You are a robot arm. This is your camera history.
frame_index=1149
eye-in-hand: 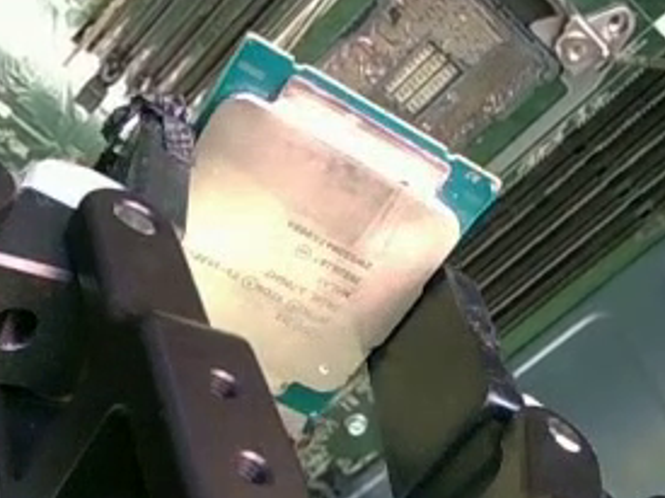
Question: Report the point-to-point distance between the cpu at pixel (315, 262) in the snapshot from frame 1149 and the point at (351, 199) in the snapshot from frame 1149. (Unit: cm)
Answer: 1.2

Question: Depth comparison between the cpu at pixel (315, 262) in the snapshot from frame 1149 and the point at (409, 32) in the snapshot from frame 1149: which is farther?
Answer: point at (409, 32) in the snapshot from frame 1149

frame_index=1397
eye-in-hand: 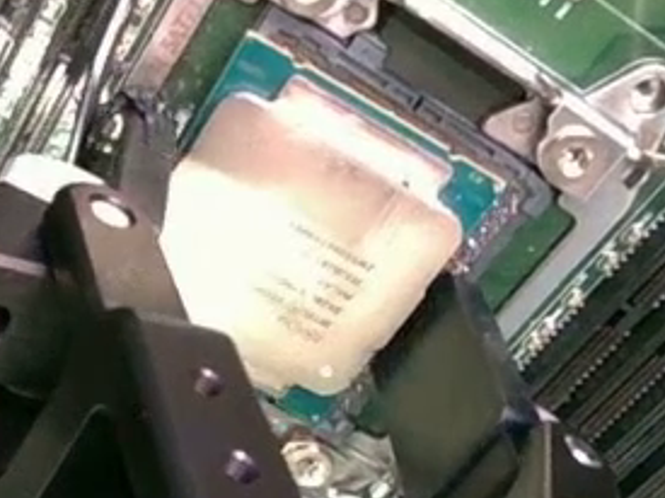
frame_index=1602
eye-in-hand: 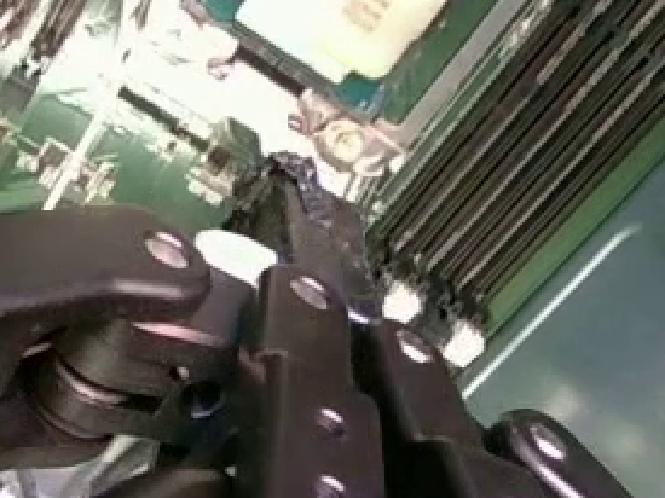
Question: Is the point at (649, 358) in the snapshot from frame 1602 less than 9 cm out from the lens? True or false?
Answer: false

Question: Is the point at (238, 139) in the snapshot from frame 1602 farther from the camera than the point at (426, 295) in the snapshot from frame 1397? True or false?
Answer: true

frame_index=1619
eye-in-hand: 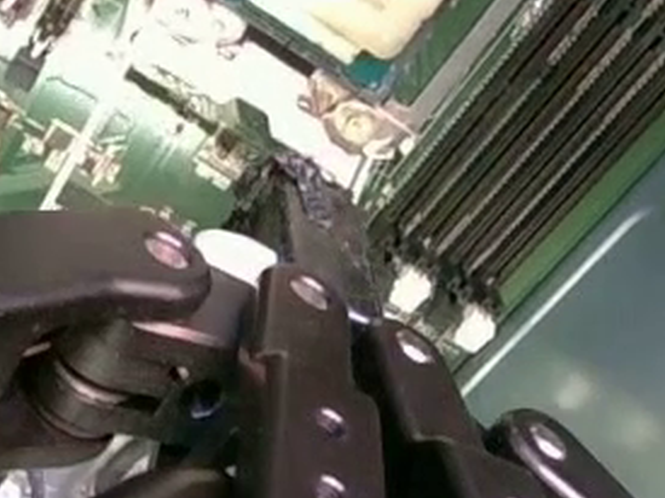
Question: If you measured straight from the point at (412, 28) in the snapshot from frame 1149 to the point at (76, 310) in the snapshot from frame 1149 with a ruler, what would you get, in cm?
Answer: 18.6

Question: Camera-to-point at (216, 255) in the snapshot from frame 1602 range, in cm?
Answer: 14.1

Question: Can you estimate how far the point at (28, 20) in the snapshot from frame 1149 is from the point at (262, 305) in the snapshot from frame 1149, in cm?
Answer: 15.3

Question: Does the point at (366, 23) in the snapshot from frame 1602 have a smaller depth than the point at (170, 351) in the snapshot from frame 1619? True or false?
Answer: false

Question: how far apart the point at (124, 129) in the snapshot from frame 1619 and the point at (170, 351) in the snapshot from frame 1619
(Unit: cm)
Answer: 13.1

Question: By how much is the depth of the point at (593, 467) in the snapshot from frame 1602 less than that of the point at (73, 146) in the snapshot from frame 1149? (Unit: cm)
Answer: 15.8

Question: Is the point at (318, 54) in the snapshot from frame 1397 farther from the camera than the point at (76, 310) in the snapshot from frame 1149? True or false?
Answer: true

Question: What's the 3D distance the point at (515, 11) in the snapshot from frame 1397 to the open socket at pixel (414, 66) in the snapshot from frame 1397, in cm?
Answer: 1.6

